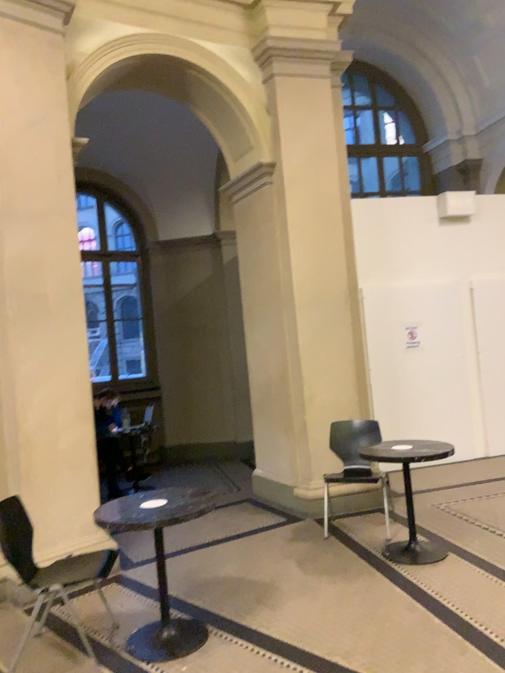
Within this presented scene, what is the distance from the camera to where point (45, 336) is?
12.7 ft

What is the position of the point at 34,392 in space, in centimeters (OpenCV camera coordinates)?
(-149, 43, 383)

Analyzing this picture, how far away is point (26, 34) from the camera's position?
3.92 meters

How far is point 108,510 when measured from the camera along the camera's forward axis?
9.36 feet

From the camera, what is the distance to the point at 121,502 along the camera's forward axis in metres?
2.91

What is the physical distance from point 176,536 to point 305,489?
3.75ft

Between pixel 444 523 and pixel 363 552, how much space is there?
2.75 ft

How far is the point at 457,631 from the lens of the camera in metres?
2.74

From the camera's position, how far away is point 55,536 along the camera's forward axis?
12.5ft

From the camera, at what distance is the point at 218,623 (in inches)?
119

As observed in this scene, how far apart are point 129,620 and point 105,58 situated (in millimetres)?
3973

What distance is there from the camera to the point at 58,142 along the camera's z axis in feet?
13.3

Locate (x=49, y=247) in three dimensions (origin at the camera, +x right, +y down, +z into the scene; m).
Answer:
(-1.42, -0.58, 3.94)

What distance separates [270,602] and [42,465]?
177 cm

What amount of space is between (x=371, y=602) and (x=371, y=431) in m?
1.65

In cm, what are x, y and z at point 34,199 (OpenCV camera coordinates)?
(-151, -90, 390)

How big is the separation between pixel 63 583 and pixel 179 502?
4.60 ft

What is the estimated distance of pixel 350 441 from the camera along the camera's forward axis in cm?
454
